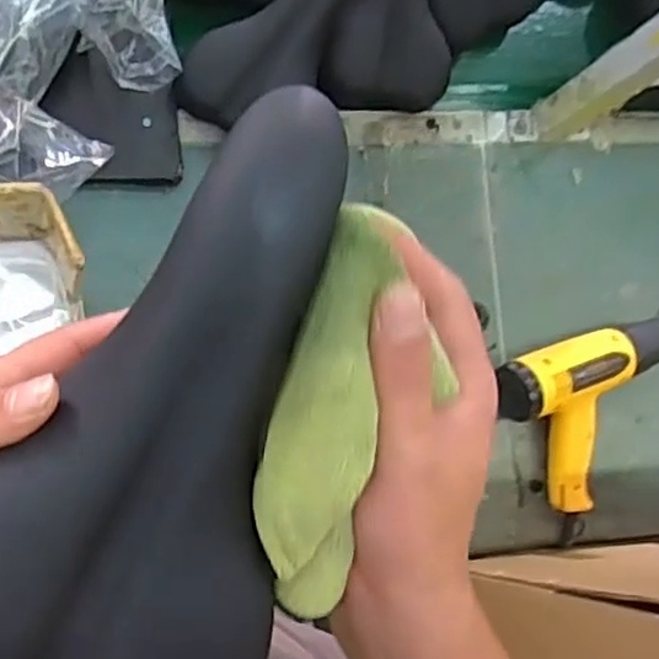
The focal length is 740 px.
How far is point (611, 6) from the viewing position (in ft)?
3.876

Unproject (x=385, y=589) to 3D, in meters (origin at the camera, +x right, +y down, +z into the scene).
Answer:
(0.022, 0.113, 0.319)

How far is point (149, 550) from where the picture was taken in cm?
27.2

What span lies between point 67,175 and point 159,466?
1.929ft

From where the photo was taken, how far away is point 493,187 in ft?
3.327

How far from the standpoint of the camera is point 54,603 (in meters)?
0.266

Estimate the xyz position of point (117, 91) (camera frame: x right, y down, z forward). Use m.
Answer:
(-0.238, -0.255, 0.828)

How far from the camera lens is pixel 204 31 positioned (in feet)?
2.878

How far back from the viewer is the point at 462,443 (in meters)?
0.308

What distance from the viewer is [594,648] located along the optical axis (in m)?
0.634

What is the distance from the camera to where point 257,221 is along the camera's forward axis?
262mm

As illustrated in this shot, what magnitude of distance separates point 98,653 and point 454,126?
846 mm

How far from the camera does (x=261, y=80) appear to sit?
2.900 feet

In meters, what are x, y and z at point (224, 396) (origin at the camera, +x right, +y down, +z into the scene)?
(-0.040, 0.025, 0.270)

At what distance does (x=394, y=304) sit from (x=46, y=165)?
576 mm
